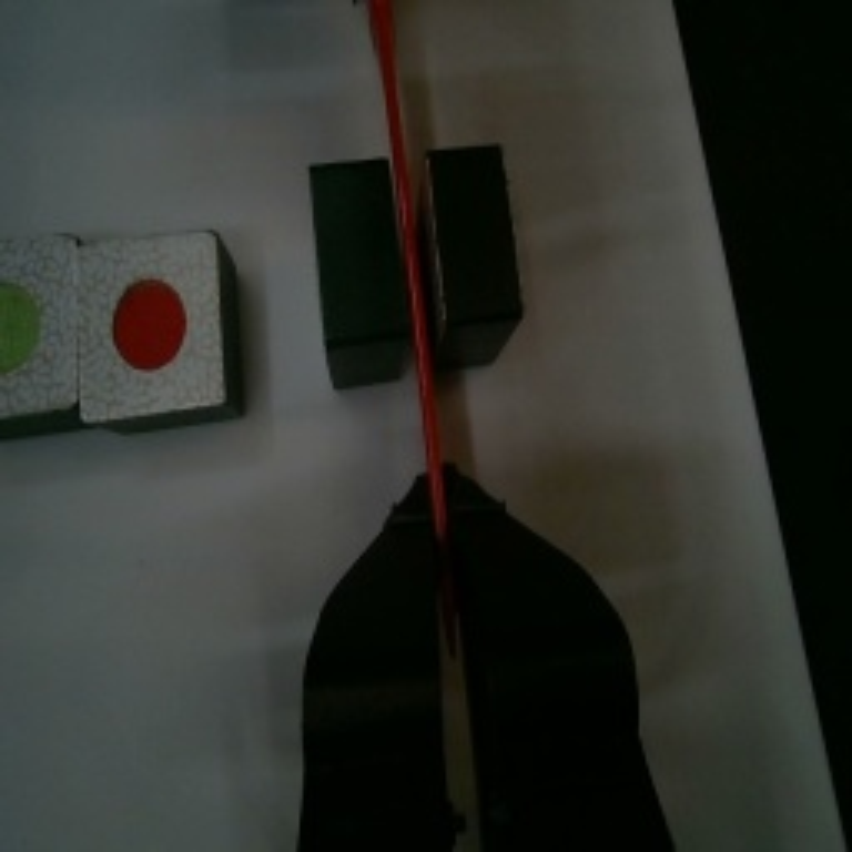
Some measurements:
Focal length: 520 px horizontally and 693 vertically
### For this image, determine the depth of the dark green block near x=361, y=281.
approx. 11.4 cm

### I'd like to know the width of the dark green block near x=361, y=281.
approx. 1.8 cm

